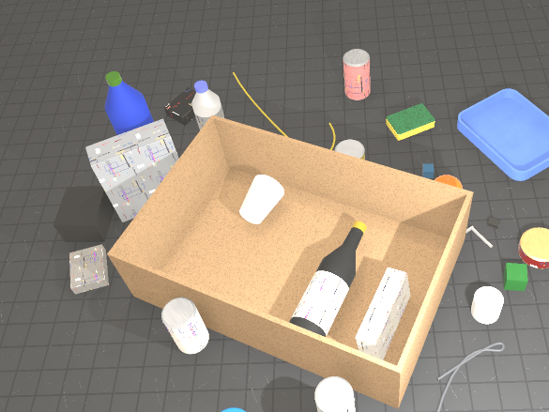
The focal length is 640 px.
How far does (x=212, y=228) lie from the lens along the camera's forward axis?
57.56 inches

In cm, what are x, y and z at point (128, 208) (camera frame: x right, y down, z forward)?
(-33.6, 0.6, 148.3)

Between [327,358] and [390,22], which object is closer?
[327,358]

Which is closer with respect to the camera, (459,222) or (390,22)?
(459,222)

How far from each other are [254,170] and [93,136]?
472 mm

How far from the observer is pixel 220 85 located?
1753 millimetres

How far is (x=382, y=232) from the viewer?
1394mm

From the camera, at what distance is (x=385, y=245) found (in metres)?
1.373

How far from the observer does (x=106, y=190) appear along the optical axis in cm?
141.6

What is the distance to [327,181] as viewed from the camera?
1.413 meters

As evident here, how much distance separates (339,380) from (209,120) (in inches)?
25.69

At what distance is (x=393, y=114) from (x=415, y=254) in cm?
39.9

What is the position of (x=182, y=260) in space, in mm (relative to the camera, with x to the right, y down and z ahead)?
(-203, 120, 1421)

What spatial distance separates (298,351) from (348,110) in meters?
0.707

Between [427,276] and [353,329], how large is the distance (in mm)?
196

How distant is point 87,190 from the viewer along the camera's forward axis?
1.489 metres

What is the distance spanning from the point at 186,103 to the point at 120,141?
13.57 inches

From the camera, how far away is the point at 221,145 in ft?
4.940

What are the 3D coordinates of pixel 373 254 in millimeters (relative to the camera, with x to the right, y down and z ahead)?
(214, 105, 1362)

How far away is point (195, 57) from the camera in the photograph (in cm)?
183.8
